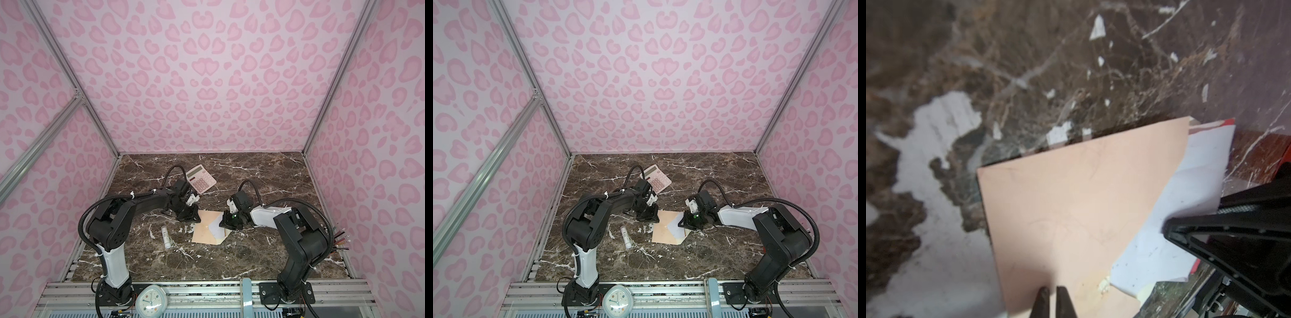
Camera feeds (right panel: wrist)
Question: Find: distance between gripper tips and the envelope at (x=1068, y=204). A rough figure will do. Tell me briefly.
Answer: The distance separating the envelope at (x=1068, y=204) from the fingertips is 4 centimetres.

